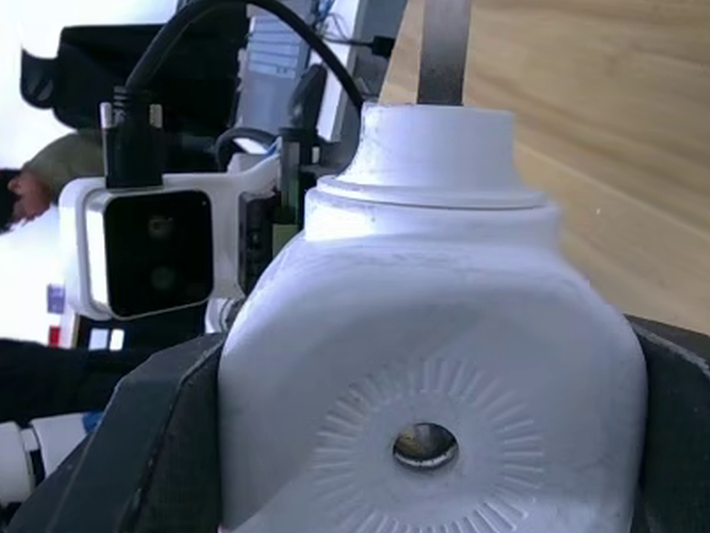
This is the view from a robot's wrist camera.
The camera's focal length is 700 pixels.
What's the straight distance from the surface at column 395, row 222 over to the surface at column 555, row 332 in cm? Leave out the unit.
2.4
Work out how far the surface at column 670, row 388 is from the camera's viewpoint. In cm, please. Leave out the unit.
8.5
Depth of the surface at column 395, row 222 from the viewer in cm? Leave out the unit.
8.8
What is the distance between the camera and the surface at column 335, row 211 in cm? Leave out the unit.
9.3
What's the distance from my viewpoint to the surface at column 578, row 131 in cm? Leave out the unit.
46.3
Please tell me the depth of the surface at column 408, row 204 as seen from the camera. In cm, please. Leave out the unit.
8.8
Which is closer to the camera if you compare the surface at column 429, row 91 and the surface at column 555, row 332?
surface at column 555, row 332
